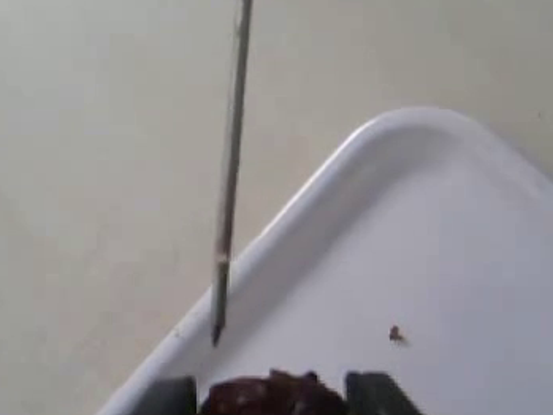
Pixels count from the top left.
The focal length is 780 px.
Estimate the camera's range to the point at (349, 98). Measure in centimetres.
Close to 26.4cm.
The point at (447, 40) nearer to the lens than the point at (16, 79)?
yes
Which is closer to the camera if you compare the point at (38, 194) and the point at (393, 342)?
That's the point at (393, 342).
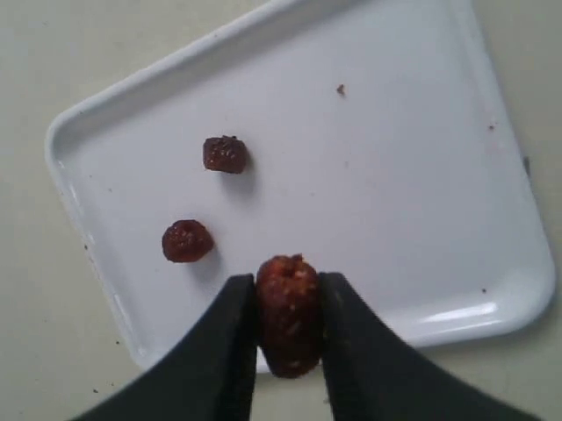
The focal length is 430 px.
Estimate the camera's range to the point at (241, 19). Measure in centimetres.
Close to 22.8cm.
The point at (101, 378) nearer to the lens than the point at (450, 263)?
no
Which is closer to the camera if you compare the point at (266, 56) and the point at (63, 320)?
That's the point at (266, 56).
